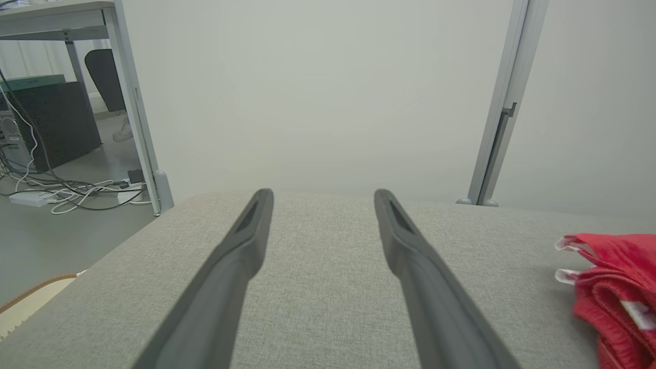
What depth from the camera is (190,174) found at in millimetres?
907

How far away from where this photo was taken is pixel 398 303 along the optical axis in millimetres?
258

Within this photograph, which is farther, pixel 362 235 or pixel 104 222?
pixel 104 222

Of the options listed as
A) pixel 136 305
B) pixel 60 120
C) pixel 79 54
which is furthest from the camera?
pixel 79 54

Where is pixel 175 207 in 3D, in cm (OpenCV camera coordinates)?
(-27.1, 4.1, 47.1)

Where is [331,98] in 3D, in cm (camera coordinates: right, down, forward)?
(0.9, -23.0, 70.3)

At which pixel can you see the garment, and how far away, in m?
(623, 284), 0.199 m

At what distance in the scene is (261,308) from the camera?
0.256m

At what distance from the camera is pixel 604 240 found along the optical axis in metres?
0.248

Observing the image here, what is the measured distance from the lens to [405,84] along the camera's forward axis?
2.137ft

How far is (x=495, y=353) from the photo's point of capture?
0.170ft

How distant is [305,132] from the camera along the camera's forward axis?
759mm

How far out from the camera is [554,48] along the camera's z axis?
0.558 m

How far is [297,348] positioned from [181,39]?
81.7cm

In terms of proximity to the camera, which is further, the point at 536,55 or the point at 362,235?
the point at 536,55

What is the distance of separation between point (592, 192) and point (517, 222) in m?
0.500

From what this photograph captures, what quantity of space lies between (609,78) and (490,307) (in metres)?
0.682

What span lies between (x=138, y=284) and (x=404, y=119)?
638 millimetres
